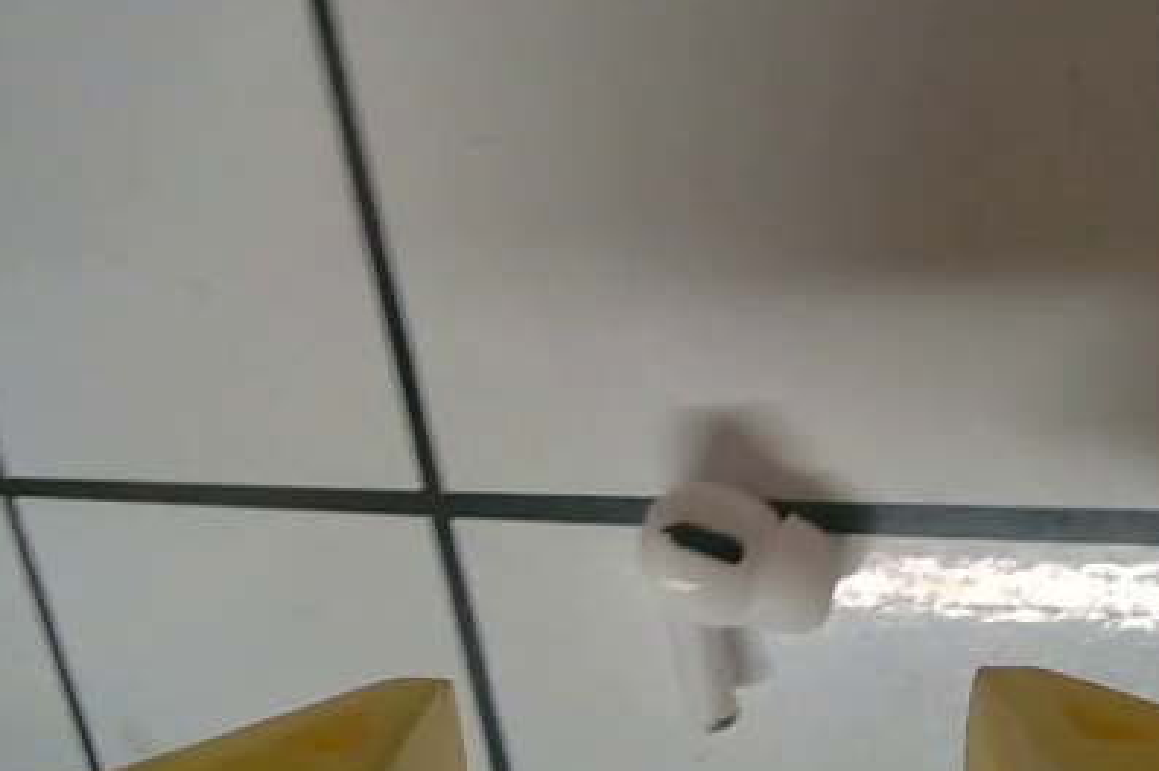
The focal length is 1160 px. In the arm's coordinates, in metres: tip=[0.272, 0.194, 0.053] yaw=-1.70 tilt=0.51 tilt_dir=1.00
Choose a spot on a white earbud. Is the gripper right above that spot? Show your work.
White earbud: pixel (731, 565)
Going straight down, the gripper lands at: (879, 527)
Offset right in the picture ≈ -0.015 m
Offset up in the picture ≈ -0.005 m
Picture right, in the arm's axes = (cos(yaw), sin(yaw)) = (cos(-1.70), sin(-1.70)) = (-0.129, -0.992)
Picture up, in the arm's axes = (-sin(yaw), cos(yaw)) = (0.992, -0.129)
Move = offset right × picture right + offset up × picture up = -0.015 × (-0.129, -0.992) + (-0.005) × (0.992, -0.129) = (-0.003, 0.016) m
Goal = tip + move = (0.272, 0.194) + (-0.003, 0.016) = (0.269, 0.210) m
Length of the move = √((-0.003)² + 0.016²) = 0.016 m
Lined up (within 0.02 m)? 0.016 < 0.02, so yes
